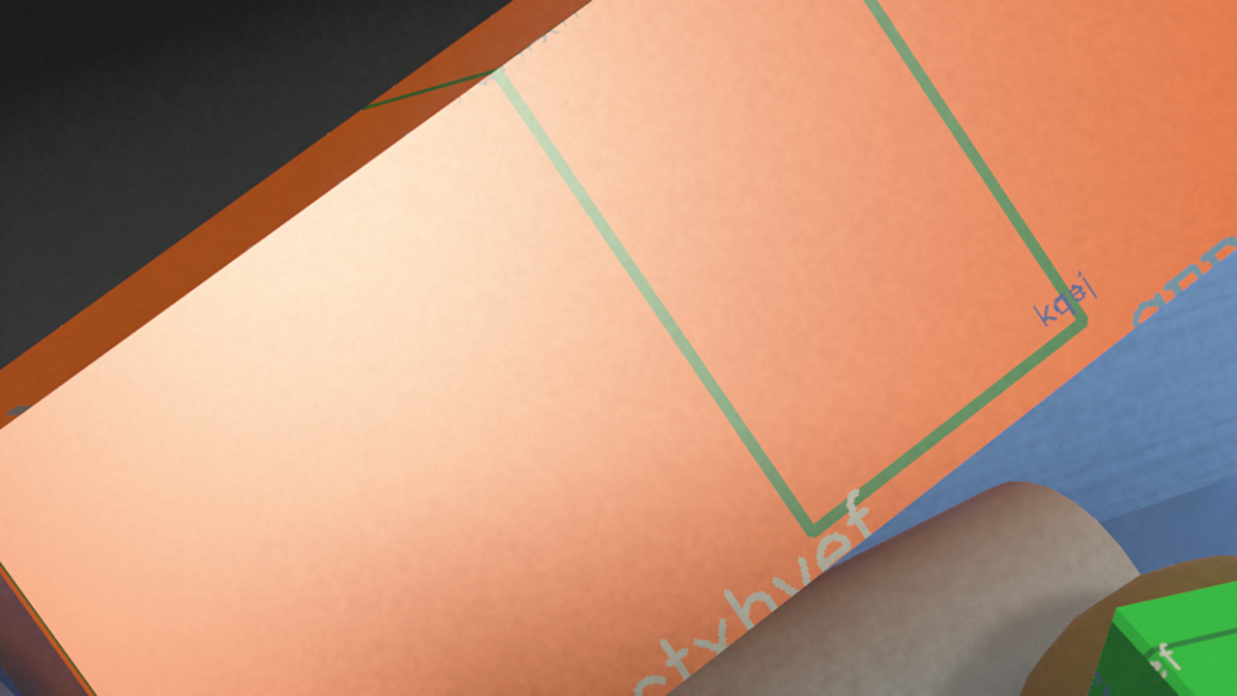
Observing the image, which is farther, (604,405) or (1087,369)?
(1087,369)

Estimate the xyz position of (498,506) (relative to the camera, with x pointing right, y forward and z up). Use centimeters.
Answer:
(-1.6, 56.5, -2.1)

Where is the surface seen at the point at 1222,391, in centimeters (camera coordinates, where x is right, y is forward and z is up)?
(10.8, 76.9, -0.8)

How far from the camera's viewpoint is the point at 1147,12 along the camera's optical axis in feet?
1.95

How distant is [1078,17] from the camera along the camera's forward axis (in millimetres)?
591

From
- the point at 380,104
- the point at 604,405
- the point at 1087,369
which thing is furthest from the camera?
the point at 1087,369

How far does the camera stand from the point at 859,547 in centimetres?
73.8

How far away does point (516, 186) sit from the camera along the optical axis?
567 millimetres

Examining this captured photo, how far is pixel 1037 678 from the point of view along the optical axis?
1.883 feet

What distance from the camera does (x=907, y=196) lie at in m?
0.58

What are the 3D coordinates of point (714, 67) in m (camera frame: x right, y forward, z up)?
(0.013, 0.575, 0.038)

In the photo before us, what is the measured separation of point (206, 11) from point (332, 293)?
1.655 ft

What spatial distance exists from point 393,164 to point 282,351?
2.9 centimetres

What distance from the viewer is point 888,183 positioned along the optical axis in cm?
58.3

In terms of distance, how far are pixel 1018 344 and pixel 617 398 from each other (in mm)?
58

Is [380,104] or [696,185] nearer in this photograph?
[696,185]

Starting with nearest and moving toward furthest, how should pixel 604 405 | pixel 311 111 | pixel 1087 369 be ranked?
1. pixel 604 405
2. pixel 1087 369
3. pixel 311 111

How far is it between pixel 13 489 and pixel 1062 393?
25.6 centimetres

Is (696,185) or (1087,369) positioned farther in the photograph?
(1087,369)

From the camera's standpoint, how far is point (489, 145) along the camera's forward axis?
0.57 m

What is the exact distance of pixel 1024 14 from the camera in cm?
58.9

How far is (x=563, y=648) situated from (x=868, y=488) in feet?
0.16
